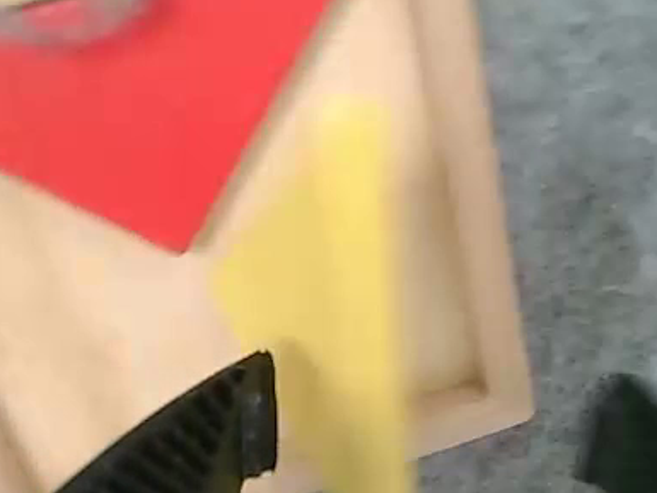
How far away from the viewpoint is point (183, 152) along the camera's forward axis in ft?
0.46

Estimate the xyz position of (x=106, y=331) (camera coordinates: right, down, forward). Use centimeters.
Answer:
(-4.5, 1.7, 15.7)

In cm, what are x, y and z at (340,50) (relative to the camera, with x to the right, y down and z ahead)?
(0.2, -3.6, 14.3)

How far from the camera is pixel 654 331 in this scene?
182 millimetres

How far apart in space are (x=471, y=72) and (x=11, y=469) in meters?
0.12

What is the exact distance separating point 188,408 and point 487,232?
0.08m

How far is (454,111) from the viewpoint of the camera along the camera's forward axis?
14.6 cm

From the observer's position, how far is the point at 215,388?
111 mm

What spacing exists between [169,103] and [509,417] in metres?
0.10

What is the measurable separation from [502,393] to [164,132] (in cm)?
9.2

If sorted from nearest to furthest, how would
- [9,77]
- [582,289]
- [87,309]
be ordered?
[9,77] → [87,309] → [582,289]

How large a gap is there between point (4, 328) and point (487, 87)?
10.7cm

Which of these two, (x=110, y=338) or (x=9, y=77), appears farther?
(x=110, y=338)

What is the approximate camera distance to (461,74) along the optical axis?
0.14 meters

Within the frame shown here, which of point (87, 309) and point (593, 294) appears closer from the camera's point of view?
point (87, 309)

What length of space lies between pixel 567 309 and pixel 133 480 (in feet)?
0.38

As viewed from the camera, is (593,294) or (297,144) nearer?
(297,144)

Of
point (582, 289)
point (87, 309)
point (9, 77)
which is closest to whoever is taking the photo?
point (9, 77)

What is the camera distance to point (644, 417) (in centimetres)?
10.7

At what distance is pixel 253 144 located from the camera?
0.485 feet

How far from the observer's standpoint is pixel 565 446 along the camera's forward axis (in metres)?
0.19

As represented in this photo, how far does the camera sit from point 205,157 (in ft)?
0.46

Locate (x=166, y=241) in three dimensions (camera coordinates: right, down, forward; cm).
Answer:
(-3.0, -0.1, 14.4)
